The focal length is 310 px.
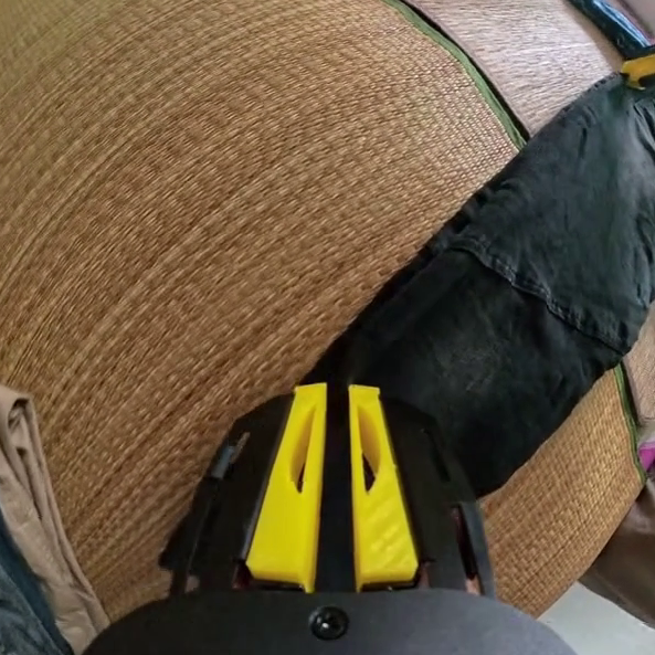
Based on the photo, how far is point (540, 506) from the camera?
0.251m

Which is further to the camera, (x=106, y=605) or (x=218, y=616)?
(x=106, y=605)

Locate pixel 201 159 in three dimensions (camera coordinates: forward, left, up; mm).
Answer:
(180, 80, 111)

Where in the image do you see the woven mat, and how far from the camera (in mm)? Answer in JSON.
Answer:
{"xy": [136, 176], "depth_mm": 172}

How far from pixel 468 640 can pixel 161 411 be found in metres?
0.199

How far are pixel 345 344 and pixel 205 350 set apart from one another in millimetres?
88

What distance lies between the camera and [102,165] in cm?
16.6

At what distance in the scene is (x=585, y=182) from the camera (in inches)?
9.60

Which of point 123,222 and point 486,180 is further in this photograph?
point 486,180

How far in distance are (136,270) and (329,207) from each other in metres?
0.127

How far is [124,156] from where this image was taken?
16.9cm

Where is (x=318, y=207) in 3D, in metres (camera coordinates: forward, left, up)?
(0.195, 0.006, 0.078)

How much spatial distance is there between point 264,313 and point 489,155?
223 millimetres

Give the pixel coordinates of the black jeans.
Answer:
(534, 286)

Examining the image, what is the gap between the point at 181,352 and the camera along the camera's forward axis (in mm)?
182

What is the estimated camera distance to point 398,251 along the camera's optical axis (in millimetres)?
205

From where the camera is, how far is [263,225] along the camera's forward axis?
0.621ft

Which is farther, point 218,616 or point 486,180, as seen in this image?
point 486,180

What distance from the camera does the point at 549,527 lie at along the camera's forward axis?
10.10 inches
